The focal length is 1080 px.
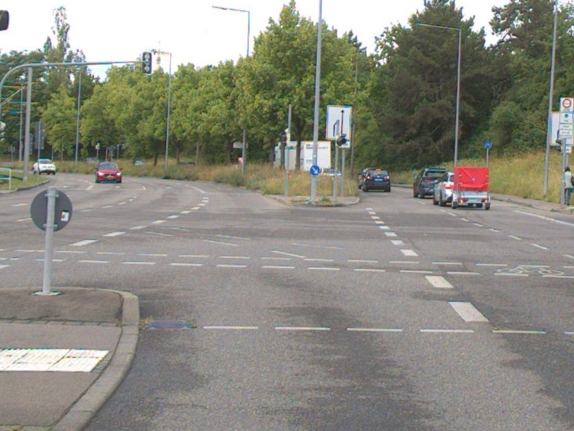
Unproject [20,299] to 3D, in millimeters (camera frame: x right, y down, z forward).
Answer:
(-2637, 792, 11032)

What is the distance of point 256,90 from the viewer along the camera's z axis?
203 ft

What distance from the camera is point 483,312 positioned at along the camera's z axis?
11.3m

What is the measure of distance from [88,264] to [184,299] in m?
4.60

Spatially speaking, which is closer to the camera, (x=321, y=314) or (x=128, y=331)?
(x=128, y=331)

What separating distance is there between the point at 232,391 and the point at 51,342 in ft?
7.46

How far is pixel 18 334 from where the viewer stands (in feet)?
31.1

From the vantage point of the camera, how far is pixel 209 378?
7.82 m

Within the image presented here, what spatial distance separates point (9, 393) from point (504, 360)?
3781mm

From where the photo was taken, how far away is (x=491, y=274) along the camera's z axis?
15.5 metres

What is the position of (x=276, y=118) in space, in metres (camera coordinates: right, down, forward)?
(-0.58, -5.29, 61.77)

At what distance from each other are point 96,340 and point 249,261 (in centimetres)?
829

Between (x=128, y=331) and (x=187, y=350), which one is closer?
(x=187, y=350)

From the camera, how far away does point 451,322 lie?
1058 centimetres

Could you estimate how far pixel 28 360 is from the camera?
8.26 metres

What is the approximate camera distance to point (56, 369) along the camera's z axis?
7.89 meters

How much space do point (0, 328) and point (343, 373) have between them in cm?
334

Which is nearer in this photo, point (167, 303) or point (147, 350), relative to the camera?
point (147, 350)

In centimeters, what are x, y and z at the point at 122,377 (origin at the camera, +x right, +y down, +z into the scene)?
(-114, 108, 773)

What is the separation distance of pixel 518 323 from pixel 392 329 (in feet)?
4.47

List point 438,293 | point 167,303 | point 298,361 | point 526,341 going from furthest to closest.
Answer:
point 438,293 → point 167,303 → point 526,341 → point 298,361

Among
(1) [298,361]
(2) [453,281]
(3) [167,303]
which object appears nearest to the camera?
(1) [298,361]

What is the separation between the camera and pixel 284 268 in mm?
16230
